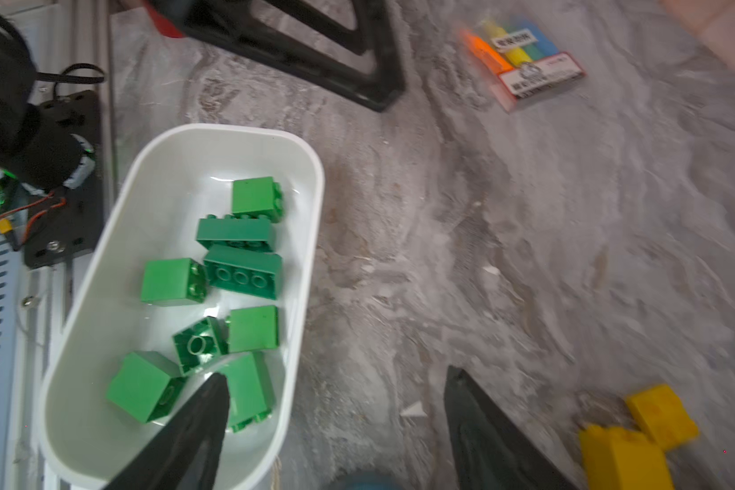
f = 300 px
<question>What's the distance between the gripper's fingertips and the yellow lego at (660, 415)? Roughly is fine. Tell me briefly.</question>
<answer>Roughly 0.28 metres.</answer>
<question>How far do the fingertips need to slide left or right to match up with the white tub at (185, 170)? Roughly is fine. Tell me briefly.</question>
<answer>Approximately 0.14 metres left.</answer>
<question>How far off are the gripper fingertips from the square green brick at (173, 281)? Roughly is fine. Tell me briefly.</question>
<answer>About 0.20 metres.</answer>
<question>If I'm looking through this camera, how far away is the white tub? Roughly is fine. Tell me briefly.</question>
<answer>Approximately 0.29 metres.</answer>
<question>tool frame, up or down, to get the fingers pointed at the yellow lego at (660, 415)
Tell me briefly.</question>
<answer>It's down in the gripper's frame.</answer>
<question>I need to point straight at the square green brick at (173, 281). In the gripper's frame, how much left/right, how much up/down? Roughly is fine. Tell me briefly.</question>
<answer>The gripper should go 0.13 metres left and 0.07 metres down.</answer>
